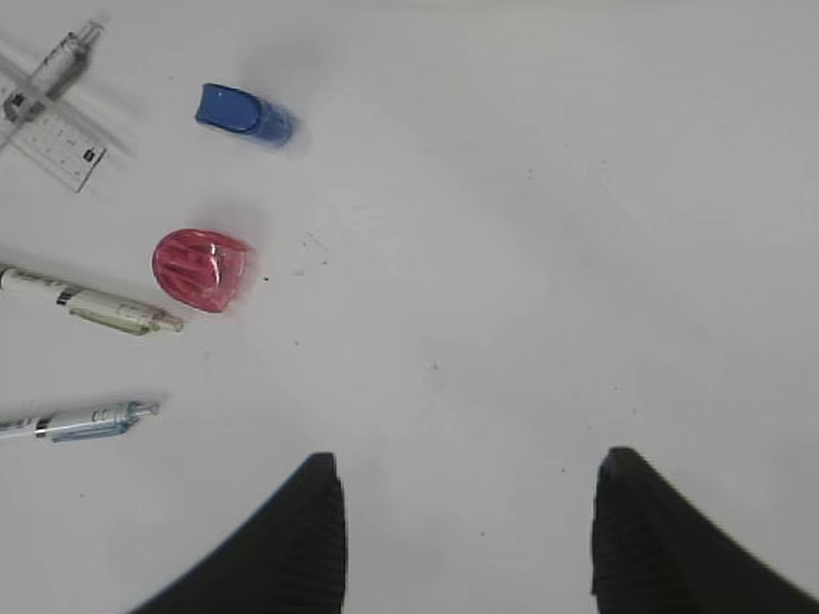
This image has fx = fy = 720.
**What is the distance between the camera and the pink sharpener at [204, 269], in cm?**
It's roughly 35.1 centimetres from the lens.

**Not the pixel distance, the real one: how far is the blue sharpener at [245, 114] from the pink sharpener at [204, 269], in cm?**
The distance is about 7.8 centimetres.

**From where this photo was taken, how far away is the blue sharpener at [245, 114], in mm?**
323 millimetres, roughly.

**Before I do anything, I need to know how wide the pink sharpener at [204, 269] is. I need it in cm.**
Approximately 4.4 centimetres.

